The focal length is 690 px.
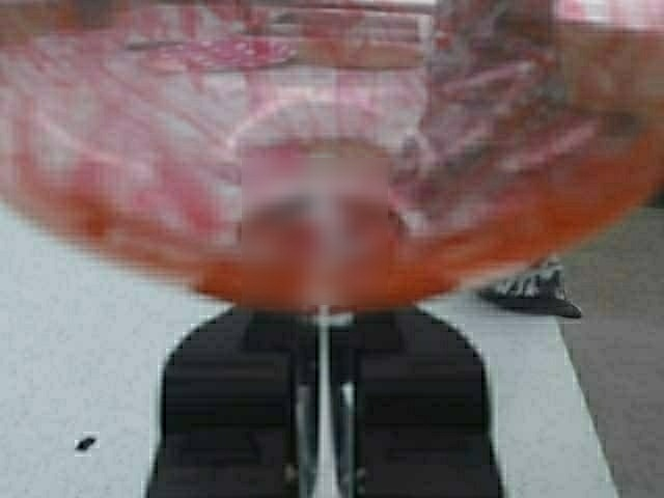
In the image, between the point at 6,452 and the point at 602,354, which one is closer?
the point at 6,452

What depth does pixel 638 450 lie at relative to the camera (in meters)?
1.538

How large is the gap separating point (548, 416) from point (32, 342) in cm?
28.5

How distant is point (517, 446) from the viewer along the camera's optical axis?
0.322 m

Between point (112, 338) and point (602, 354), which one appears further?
point (602, 354)

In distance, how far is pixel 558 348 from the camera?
1.316 ft

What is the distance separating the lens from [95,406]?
0.343 metres

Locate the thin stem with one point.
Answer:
(323,358)

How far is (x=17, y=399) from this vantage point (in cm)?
34.6

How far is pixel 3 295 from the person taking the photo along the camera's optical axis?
0.441m

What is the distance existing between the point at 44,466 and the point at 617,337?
1.919 metres

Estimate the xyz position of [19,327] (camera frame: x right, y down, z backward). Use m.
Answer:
(-0.186, 0.035, -0.407)

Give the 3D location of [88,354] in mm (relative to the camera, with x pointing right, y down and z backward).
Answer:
(-136, 48, -383)

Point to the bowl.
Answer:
(311, 155)

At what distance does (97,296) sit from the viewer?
1.451 ft

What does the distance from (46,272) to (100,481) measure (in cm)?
21.6

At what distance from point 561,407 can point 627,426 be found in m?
1.421

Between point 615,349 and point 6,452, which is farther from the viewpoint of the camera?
point 615,349

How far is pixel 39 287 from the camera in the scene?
450 mm
